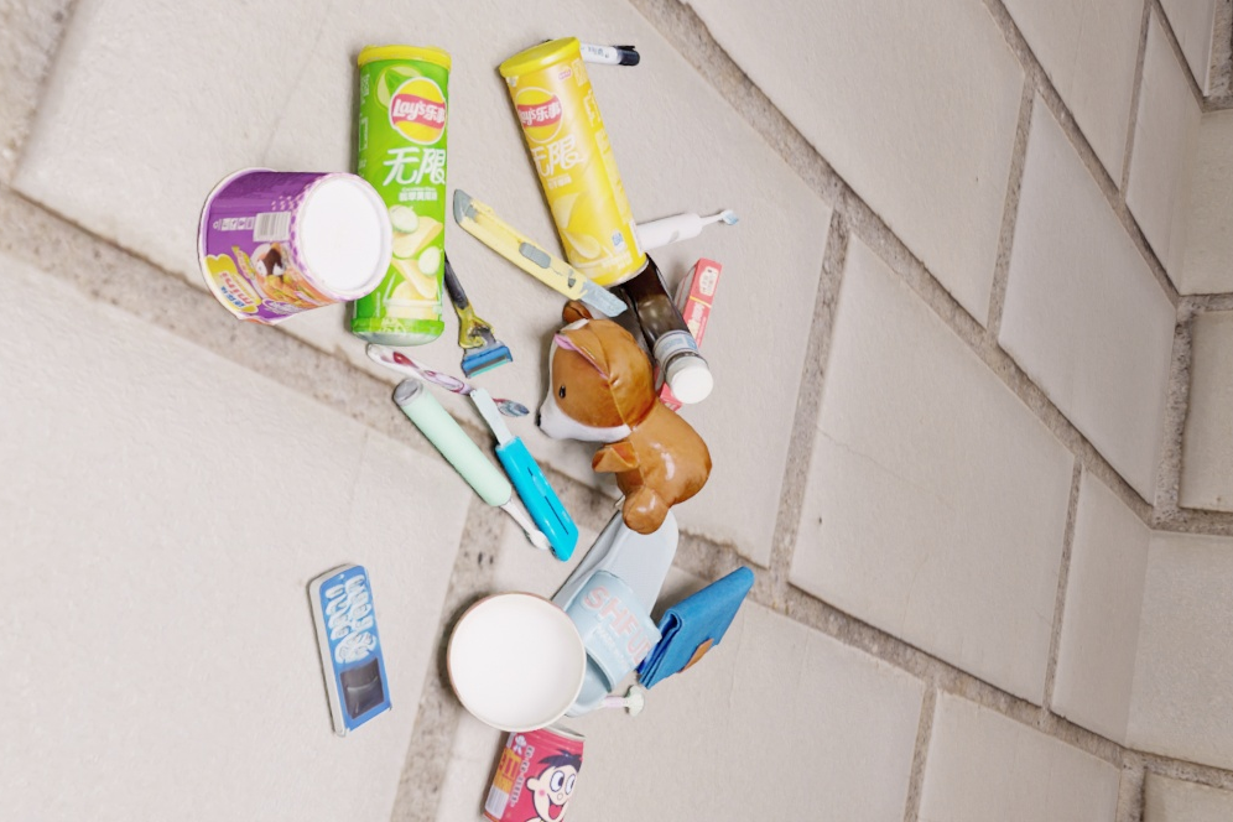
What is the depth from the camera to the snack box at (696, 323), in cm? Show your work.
Edges: (713, 259), (679, 409)
Real span across the view ≈ 15.2 cm
Span in pixels = sqrt((713 - 679)^2 + (409 - 259)^2) = 154 px
Focal length ≈ 1140 px
Depth = focal length * real span / span in pixels = 1140 * 15.2 / 154 = 112.5 cm
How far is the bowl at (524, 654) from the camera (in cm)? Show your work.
Edges: (445, 662), (586, 662)
Real span across the view ≈ 11.8 cm
Span in pixels = 586 - 445 = 141 px
Depth = focal length * real span / span in pixels = 1140 * 11.8 / 141 = 95.4 cm
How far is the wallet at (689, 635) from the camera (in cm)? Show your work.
Edges: (637, 676), (754, 573)
Real span across the view ≈ 15.6 cm
Span in pixels = sqrt((754 - 637)^2 + (676 - 573)^2) = 156 px
Depth = focal length * real span / span in pixels = 1140 * 15.6 / 156 = 114.0 cm
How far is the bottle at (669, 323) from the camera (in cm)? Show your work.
Edges: (632, 277), (695, 403)
Real span across the view ≈ 12.7 cm
Span in pixels = sqrt((695 - 632)^2 + (403 - 277)^2) = 141 px
Depth = focal length * real span / span in pixels = 1140 * 12.7 / 141 = 102.7 cm
